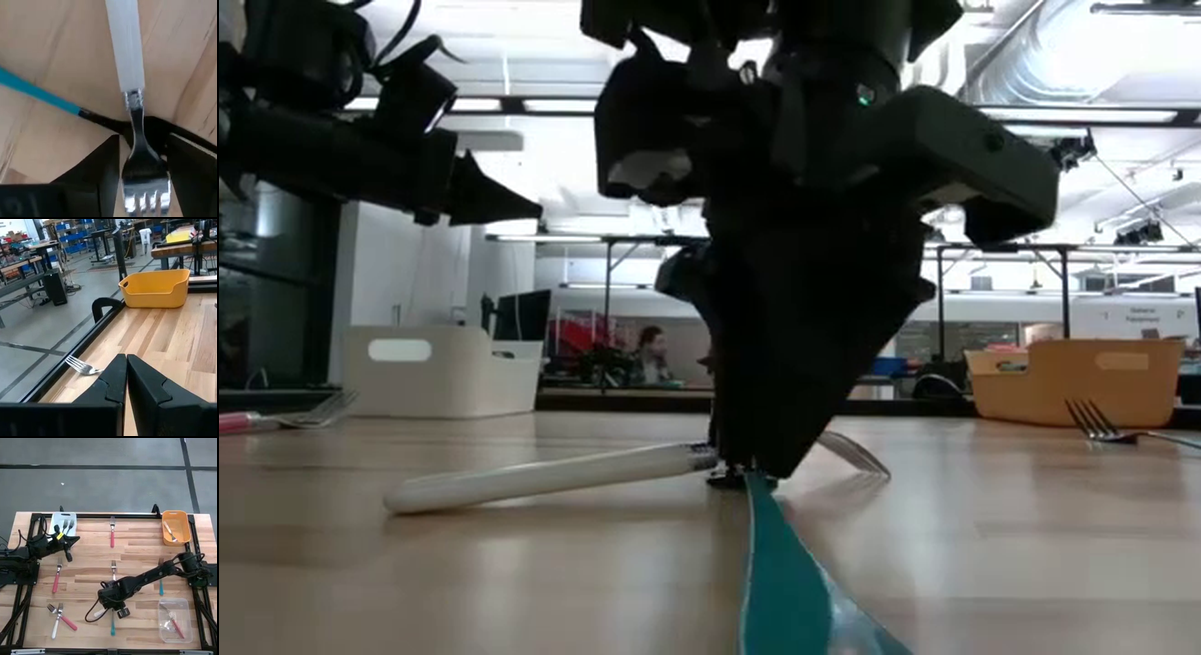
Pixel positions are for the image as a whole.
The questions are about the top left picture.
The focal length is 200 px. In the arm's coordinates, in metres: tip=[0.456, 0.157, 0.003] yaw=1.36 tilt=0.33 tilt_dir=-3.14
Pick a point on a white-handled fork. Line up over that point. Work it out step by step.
White-handled fork: pixel (132, 90)
Where the gripper would land: (146, 142)
Offset right in the picture ≈ -0.007 m
Offset up in the picture ≈ 0.028 m
Picture right, in the arm's axes = (cos(yaw), sin(yaw)) = (cos(1.36), sin(1.36)) = (0.209, 0.978)
Picture up, in the arm's axes = (-sin(yaw), cos(yaw)) = (-0.978, 0.209)
Move = offset right * picture right + offset up * picture up = -0.007 * (0.209, 0.978) + 0.028 * (-0.978, 0.209) = (-0.029, -0.001) m
New position = tip + move = (0.456, 0.157) + (-0.029, -0.001) = (0.427, 0.156) m
Length of the move = sqrt((-0.029)^2 + (-0.001)^2) = 0.029 m
Lined up before the move (within 0.02 m)? 0.029 >= 0.02, so no
